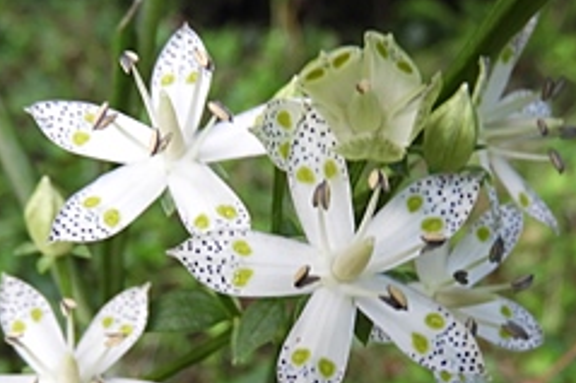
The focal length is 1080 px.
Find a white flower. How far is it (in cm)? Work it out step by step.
Position in the image: (341, 263)
Opposite edges: (259, 126), (451, 372)
Apparent size = √((451 - 259)² + (372 - 126)²) = 312 px
Physical size ≈ 2.0 cm
Depth = focal length · physical size / apparent size = 1080 · 2.0 / 312 = 6.9 cm
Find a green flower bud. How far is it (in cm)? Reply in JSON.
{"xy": [369, 97], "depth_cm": 6.7}
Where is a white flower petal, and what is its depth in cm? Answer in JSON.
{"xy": [249, 263], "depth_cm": 6.9}
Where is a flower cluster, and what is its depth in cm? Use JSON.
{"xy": [333, 249], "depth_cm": 7.1}
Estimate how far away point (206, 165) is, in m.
0.074
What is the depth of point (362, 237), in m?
0.070
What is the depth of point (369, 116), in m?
0.068
